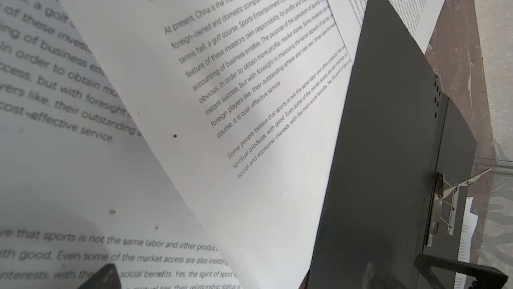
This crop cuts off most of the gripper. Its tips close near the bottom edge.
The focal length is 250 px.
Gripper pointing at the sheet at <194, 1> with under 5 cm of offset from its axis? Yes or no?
no

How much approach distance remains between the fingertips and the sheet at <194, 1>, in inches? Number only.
2.8

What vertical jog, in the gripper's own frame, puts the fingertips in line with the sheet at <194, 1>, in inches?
up 3.5

